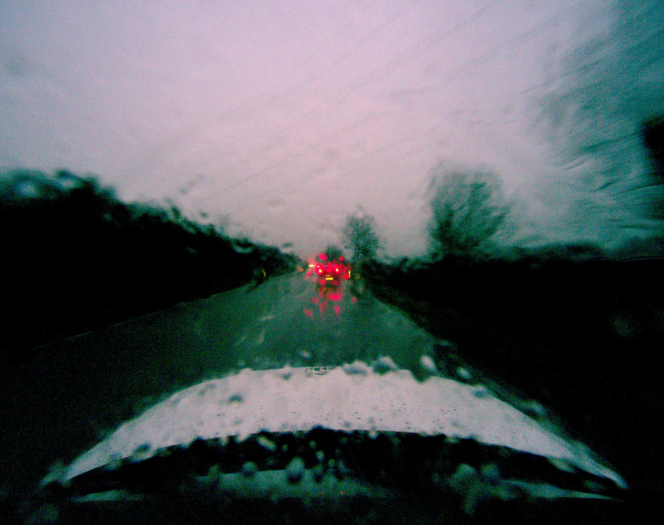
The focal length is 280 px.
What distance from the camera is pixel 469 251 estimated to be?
14.9 metres

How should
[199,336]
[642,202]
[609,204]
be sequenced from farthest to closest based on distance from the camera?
[609,204] > [642,202] > [199,336]

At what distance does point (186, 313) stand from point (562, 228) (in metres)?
12.8

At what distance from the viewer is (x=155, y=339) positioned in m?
5.86

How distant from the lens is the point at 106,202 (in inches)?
542

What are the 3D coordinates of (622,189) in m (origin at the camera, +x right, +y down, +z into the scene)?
(7.28, -1.82, 7.21)

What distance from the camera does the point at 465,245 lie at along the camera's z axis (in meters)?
14.0

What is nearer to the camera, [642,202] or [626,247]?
[626,247]

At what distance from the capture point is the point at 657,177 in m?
6.11

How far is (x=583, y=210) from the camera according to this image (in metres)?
8.38

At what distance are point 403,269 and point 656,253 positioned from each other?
57.0 ft

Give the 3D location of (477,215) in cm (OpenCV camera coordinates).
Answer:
(748, -241, 1458)

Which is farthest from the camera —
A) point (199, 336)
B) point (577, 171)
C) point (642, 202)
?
point (577, 171)

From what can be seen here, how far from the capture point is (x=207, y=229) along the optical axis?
998 inches

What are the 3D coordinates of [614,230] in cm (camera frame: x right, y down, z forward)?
(810, -91, 824)

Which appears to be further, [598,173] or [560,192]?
[560,192]

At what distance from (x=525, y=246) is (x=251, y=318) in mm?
11650

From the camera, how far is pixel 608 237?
821 centimetres

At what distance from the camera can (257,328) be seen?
6.69m

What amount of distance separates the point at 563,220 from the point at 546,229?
2.31 feet

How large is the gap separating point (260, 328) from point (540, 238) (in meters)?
9.39

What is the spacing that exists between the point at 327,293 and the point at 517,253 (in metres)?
11.2

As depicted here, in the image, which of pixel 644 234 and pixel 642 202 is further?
pixel 642 202
